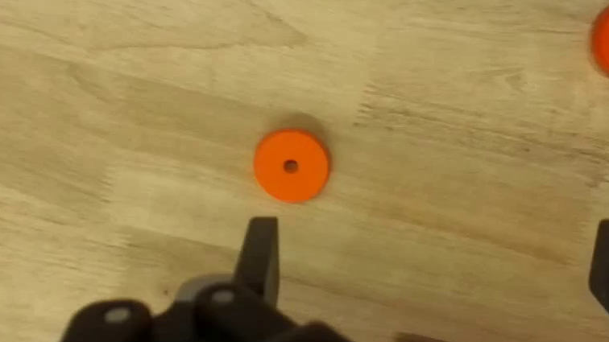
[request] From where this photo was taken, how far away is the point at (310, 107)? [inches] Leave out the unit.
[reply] 11.2
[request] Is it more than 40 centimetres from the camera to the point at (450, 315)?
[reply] No.
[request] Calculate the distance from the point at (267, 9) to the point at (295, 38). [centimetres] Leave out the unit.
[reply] 1.8
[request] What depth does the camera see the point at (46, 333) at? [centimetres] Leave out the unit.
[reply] 32.0
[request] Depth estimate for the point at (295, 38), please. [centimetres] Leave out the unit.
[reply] 27.6
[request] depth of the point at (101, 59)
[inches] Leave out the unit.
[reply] 11.0
